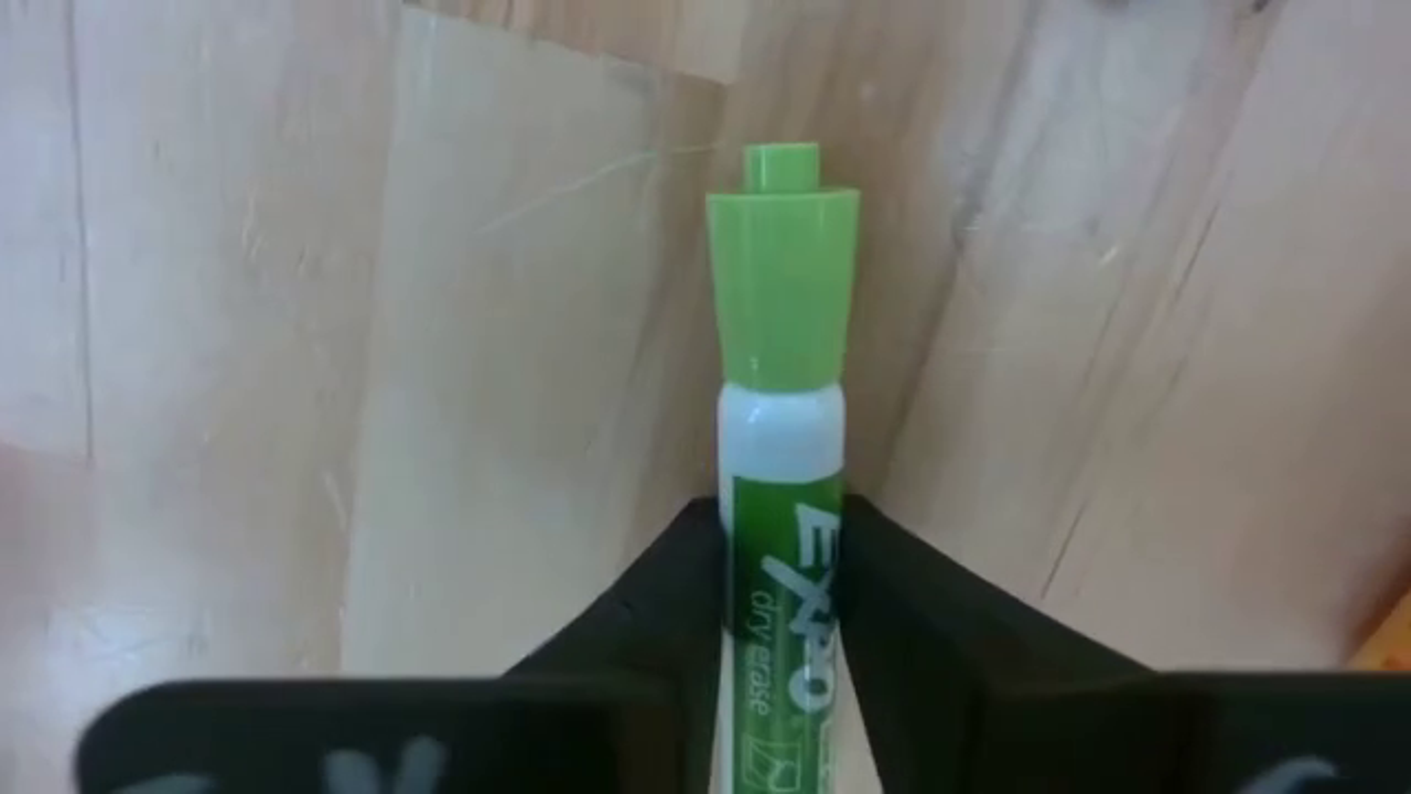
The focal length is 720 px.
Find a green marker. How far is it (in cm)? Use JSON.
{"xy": [781, 223], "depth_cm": 8.0}
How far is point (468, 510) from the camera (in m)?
0.11
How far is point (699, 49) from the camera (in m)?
0.09
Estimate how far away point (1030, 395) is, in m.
0.10
